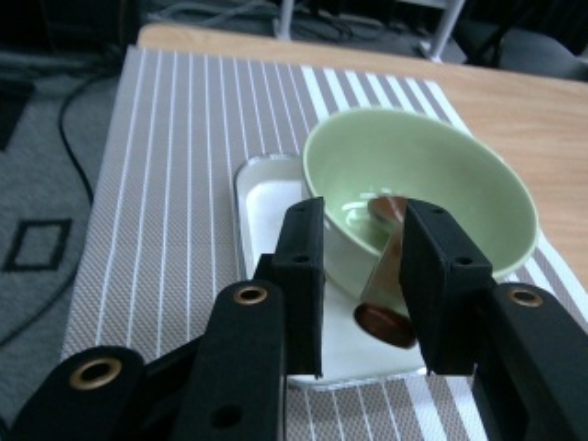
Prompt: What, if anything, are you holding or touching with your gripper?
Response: A brown and tan object

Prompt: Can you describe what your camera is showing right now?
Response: My black gripper fingers are reaching toward a pale green bowl and a white tray on a striped mat, with a brown and tan object between the fingertips.

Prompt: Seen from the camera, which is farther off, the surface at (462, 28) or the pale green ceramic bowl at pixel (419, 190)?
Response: the surface at (462, 28)

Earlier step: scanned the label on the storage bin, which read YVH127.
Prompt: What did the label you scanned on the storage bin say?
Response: The label on the storage bin read YVH127.

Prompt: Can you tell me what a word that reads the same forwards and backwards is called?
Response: A palindrome

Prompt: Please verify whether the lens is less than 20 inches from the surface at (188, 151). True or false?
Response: true

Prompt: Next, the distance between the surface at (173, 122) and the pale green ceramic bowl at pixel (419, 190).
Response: 7.2 inches

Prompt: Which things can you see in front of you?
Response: Green bowl, white tray, striped mat, wooden table, brown and tan object, black gripper fingers

